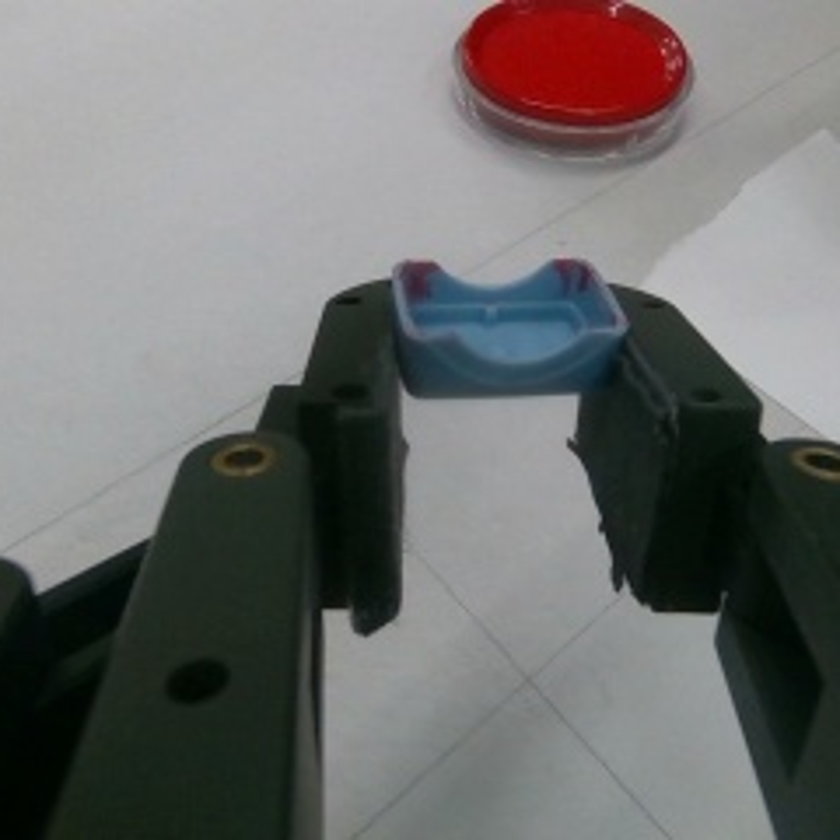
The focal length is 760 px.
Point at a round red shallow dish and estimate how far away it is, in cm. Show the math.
Location: (572, 61)
Endpoints: (460, 64), (691, 64)
Span in pixels = 691 − 460 = 231 px
Actual span ≈ 7.7 cm
Depth = focal length × actual span / span in pixels = 760 × 7.7 / 231 = 25.3 cm
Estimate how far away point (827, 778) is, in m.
0.058
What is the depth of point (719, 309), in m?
0.207
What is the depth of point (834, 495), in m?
0.069
